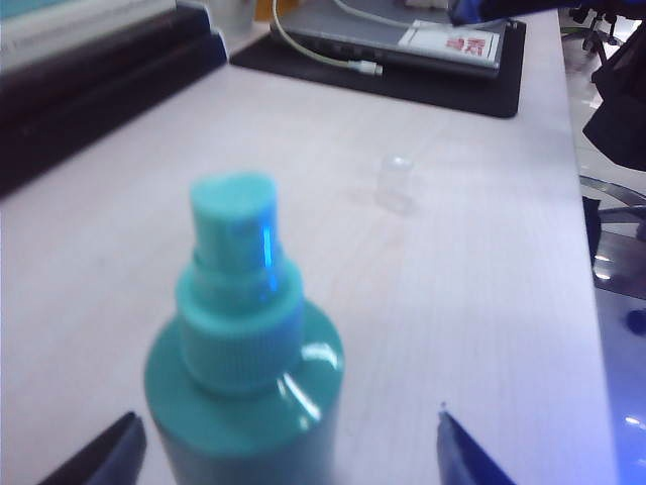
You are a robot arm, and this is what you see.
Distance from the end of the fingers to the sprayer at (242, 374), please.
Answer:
about 1.7cm
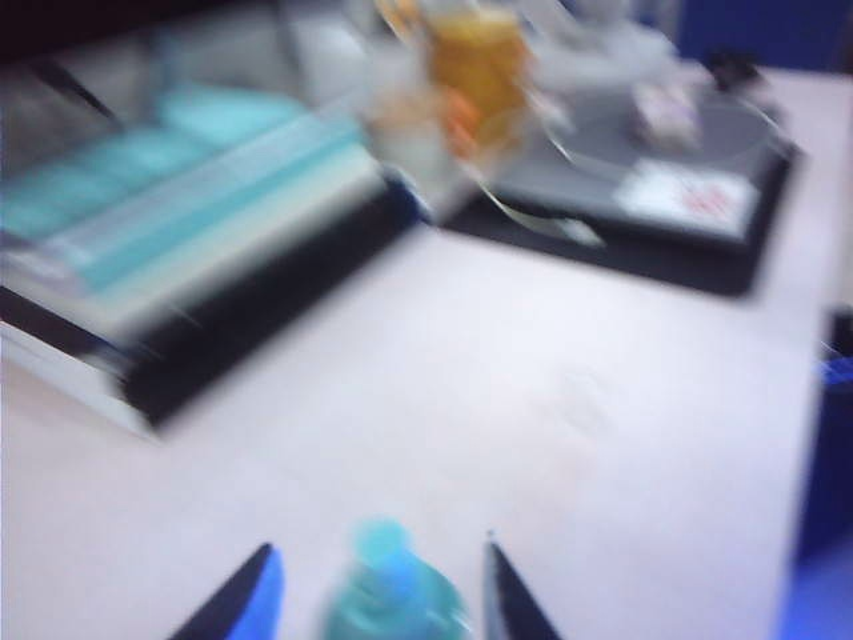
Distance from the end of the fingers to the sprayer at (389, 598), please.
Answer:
about 7.2cm
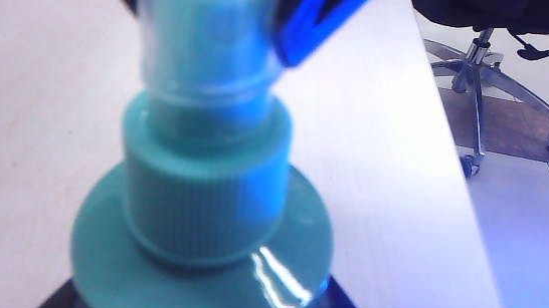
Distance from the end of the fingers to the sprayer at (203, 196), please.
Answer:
about 3.7cm
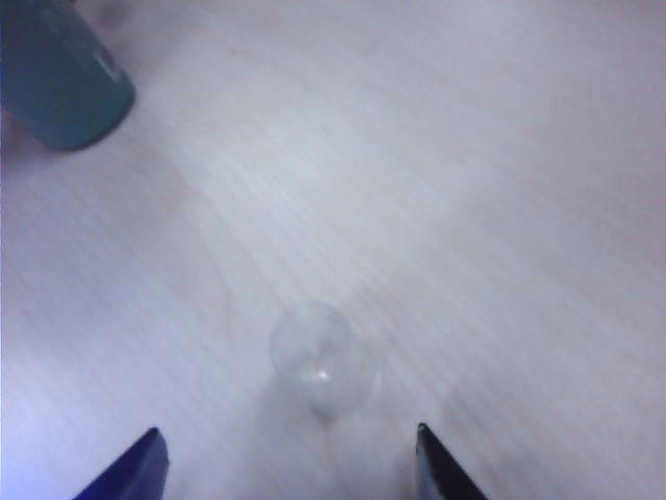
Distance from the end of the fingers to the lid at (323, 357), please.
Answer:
about 3.9cm
